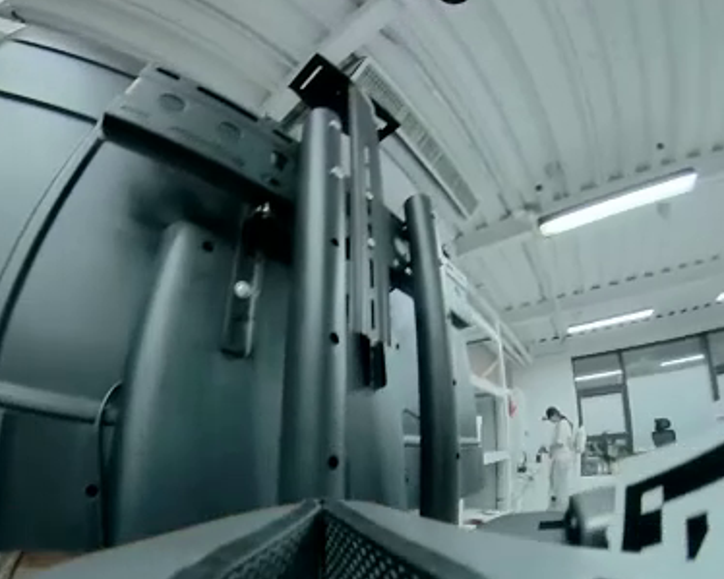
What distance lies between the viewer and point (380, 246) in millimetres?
426

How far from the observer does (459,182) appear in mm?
1877

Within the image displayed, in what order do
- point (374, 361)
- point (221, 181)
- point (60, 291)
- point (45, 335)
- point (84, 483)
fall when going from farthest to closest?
point (374, 361) > point (221, 181) > point (60, 291) > point (45, 335) > point (84, 483)

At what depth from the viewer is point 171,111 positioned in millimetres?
247

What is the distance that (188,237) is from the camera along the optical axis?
0.875ft

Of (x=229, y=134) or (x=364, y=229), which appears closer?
(x=229, y=134)

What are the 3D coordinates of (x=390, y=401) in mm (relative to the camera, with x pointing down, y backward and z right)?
(155, -390, 42)

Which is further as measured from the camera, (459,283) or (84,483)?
(459,283)

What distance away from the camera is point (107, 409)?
0.538ft

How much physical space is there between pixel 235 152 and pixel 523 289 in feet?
11.855

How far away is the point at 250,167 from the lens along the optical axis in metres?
0.294

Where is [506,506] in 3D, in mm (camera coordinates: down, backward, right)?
(1406, -1589, 1055)

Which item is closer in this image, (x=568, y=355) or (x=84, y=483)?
(x=84, y=483)

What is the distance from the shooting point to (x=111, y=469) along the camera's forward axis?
5.44 inches

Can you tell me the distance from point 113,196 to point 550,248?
3.204 metres

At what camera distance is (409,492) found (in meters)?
0.372

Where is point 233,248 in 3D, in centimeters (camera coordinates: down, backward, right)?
(-4.8, -29.8, -13.5)

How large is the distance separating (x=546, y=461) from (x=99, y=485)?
460.1cm

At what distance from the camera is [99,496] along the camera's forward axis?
124mm

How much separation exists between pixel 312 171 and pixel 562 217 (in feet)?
6.949

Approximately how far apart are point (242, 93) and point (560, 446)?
4837 millimetres

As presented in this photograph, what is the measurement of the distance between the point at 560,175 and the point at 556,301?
1.982 m

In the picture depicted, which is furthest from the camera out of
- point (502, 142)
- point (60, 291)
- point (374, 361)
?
point (502, 142)
